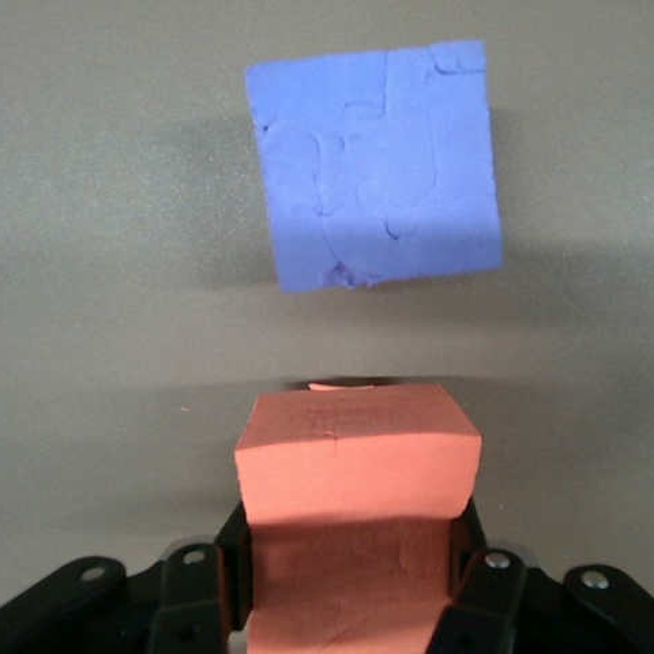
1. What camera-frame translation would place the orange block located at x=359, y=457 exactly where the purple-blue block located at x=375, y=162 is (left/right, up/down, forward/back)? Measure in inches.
0.1 right; 2.9 up; 0.3 forward
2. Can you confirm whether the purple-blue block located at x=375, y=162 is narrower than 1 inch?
no
